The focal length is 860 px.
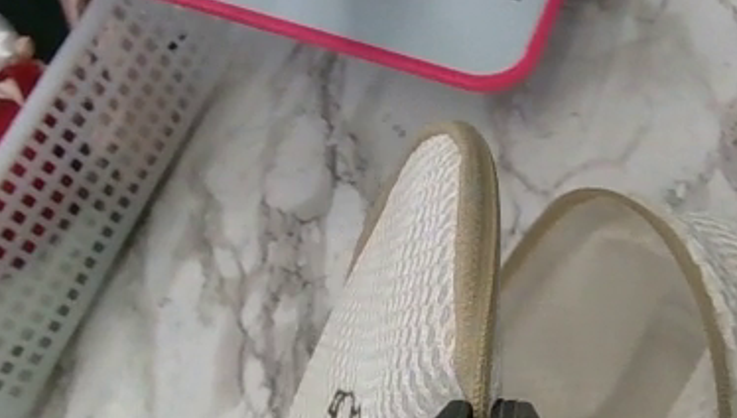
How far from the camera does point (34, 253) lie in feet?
1.658

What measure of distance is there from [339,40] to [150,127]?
203 millimetres

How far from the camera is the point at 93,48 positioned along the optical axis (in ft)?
1.656

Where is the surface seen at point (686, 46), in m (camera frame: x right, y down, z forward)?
(0.145, -0.075, 0.383)

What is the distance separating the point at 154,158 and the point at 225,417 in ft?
0.643

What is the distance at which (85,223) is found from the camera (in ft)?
1.739

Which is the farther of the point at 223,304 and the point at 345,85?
the point at 345,85

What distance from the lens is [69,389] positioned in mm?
521

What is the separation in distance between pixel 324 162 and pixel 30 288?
175 mm

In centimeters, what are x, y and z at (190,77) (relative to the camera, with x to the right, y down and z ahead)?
(-10.8, -8.0, 57.6)

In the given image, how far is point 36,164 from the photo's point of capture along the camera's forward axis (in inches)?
19.43

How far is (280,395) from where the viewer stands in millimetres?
416

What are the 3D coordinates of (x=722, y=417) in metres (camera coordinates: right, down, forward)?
(0.082, 0.048, 0.184)

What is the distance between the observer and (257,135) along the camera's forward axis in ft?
1.799

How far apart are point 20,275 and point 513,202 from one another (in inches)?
10.87

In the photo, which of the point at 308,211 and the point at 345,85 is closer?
the point at 308,211

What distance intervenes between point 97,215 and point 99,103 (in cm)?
6.6

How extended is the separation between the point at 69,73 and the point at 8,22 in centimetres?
13.1

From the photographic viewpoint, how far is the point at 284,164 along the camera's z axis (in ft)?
1.691

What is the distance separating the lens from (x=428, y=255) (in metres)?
0.167
